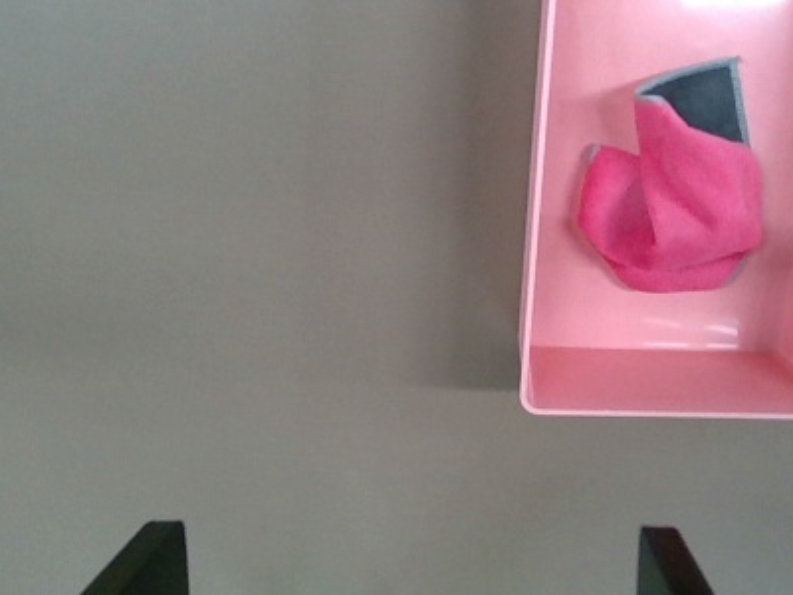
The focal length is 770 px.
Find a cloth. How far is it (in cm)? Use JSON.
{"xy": [677, 209], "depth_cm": 54.8}
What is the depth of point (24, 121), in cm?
56.2
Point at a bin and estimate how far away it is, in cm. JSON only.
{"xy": [684, 383], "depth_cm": 58.6}
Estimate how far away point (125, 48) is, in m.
0.551
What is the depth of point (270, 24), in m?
0.551
